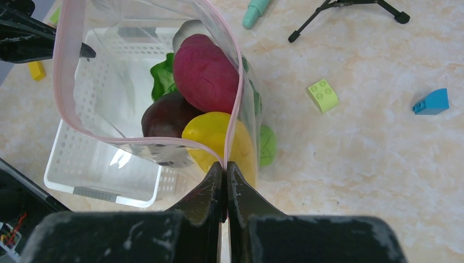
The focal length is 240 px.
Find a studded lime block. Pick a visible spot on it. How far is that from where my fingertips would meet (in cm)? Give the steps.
Where the fingertips would meet: at (225, 165), depth ≈ 14.9 cm
Studded lime block: at (322, 95), depth ≈ 38.8 cm
Forward = object depth - fingertip depth = 38.8 - 14.9 = 23.9 cm
Right of the fingertips ≈ 15.3 cm
Down from the fingertips ≈ -8.2 cm
Straight-line distance = sqrt(forward^2 + right^2 + down^2) = sqrt(23.9^2 + 15.3^2 + (-8.2)^2) = 29.5 cm
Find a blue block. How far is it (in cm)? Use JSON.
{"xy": [432, 101], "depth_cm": 34.4}
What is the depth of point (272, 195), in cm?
39.1
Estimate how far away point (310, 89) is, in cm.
39.8
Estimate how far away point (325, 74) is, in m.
0.42
